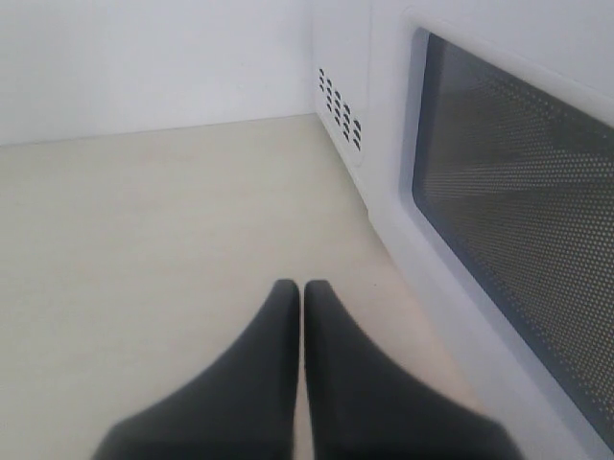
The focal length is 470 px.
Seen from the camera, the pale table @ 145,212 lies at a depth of 50.8cm.
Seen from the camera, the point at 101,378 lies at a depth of 33.3cm.
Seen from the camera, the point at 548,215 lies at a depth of 22.5cm.
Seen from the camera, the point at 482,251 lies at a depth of 28.8cm.
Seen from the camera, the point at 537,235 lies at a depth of 23.5cm.
